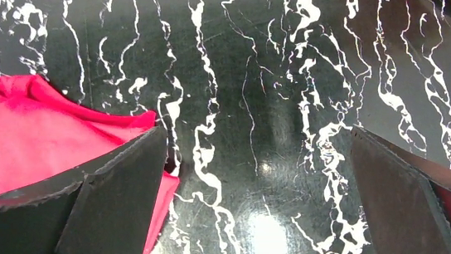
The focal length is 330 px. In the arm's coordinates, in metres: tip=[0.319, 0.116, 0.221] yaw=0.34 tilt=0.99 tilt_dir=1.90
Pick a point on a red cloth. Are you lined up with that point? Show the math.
Red cloth: at (37, 127)
Where the gripper would land, going straight down: (256, 133)
Error right in the picture ≈ -0.222 m
Error up in the picture ≈ 0.008 m
Picture right, in the arm's axes = (cos(yaw), sin(yaw)) = (cos(0.34), sin(0.34)) = (0.943, 0.333)
Picture up, in the arm's axes = (-sin(yaw), cos(yaw)) = (-0.333, 0.943)
Move = error right × picture right + error up × picture up = -0.222 × (0.943, 0.333) + 0.008 × (-0.333, 0.943) = (-0.212, -0.066) m
New position = tip + move = (0.319, 0.116) + (-0.212, -0.066) = (0.107, 0.050) m
Length of the move = √((-0.212)² + (-0.066)²) = 0.222 m
Lined up (within 0.02 m)? 0.222 ≥ 0.02, so no
